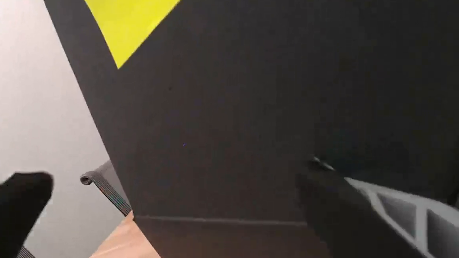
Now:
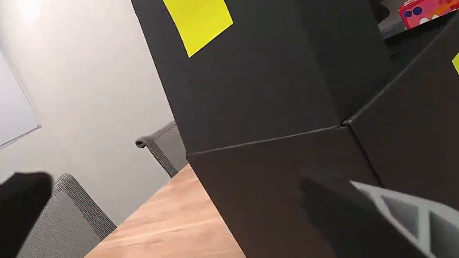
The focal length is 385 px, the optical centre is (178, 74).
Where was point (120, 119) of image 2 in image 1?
[65, 152]
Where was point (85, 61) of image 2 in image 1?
[23, 91]
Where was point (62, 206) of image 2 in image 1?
out of view
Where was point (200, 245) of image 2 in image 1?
out of view
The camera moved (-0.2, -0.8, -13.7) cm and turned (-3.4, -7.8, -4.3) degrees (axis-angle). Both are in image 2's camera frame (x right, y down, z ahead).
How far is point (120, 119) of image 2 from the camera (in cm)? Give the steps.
In image 1: (65, 152)
Lens distortion: small
With the camera's turn undone = (65, 152) rotated by (3.4, 7.8, 4.3) degrees = (116, 120)
Shift in x = 116 − 120 = -4 px, too small to triangulate
Estimated depth ≈ 222.2 cm
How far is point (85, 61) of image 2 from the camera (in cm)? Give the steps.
In image 1: (23, 91)
Lens distortion: small
With the camera's turn undone = (23, 91) rotated by (3.4, 7.8, 4.3) degrees = (81, 59)
Shift in x = 81 − 85 = -4 px, too small to triangulate
Estimated depth ≈ 223.5 cm
